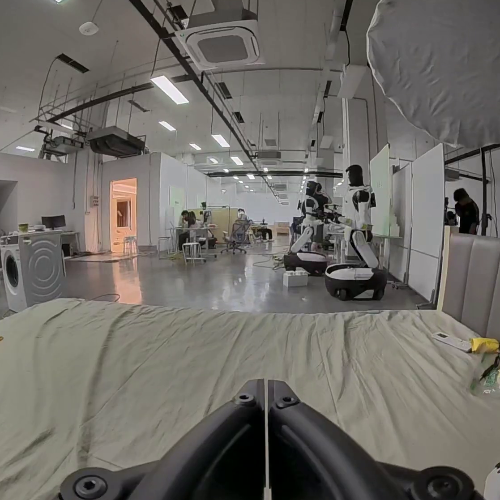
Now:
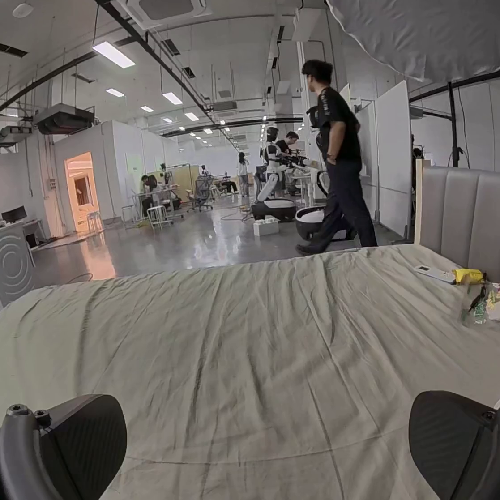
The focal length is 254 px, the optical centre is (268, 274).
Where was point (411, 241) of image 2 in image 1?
[434, 306]
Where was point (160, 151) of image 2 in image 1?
[203, 189]
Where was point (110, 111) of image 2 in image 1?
[160, 142]
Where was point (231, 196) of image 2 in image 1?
[266, 243]
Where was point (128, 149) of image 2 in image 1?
[172, 183]
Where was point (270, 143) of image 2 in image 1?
[308, 196]
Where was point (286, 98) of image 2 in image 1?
[328, 153]
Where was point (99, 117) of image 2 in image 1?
[149, 147]
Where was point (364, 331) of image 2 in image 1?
[372, 392]
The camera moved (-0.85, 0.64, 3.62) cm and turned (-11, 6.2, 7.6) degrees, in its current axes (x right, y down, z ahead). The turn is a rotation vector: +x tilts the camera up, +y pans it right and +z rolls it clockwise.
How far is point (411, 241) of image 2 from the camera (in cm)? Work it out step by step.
Same point in image 1: (434, 306)
Lens distortion: too large to triangulate
Depth ≈ 244.1 cm
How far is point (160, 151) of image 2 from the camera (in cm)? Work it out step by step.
Same point in image 1: (203, 189)
Lens distortion: too large to triangulate
Depth ≈ 646.2 cm
